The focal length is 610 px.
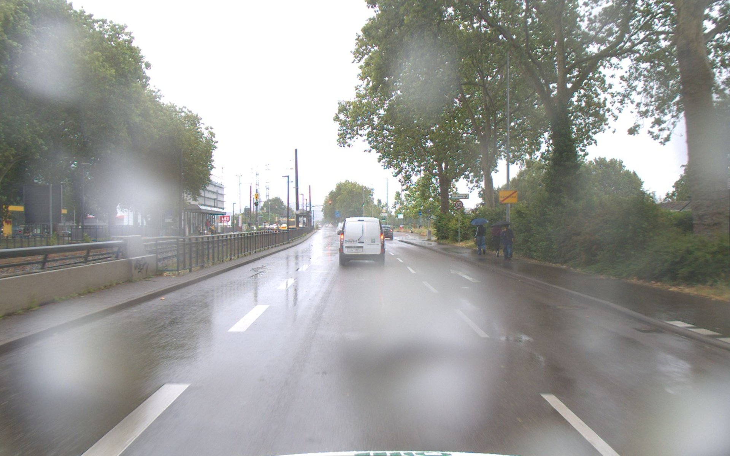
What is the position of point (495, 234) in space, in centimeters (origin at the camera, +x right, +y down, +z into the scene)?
(584, 44, 2877)

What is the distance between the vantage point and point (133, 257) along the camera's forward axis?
1437 cm

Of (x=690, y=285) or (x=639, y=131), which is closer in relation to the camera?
(x=690, y=285)

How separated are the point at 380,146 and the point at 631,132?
81.2ft

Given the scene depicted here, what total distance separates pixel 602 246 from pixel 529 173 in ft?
40.0

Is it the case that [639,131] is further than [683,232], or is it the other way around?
[639,131]

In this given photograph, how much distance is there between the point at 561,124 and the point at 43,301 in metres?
19.8

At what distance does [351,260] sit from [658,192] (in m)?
12.2

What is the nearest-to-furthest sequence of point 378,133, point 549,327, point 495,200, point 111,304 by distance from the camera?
point 549,327, point 111,304, point 495,200, point 378,133

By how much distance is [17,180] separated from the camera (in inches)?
2773

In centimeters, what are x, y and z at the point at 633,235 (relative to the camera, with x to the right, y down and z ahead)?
(721, 30, 1683)

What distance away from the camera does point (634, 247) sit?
16.7 m

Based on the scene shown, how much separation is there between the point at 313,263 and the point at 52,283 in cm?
1238

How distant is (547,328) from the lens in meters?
7.93

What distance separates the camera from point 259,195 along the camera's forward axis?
4409 centimetres

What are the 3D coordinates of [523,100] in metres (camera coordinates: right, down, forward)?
(7.93, -6.16, 31.92)

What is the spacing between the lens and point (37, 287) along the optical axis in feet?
31.5

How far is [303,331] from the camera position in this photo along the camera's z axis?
24.5 feet

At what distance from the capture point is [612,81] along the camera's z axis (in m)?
27.4

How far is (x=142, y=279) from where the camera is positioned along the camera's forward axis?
12.9m

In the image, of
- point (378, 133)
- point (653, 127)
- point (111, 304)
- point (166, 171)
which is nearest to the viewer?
point (111, 304)

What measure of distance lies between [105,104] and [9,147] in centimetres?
823

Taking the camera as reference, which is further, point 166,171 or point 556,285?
point 166,171
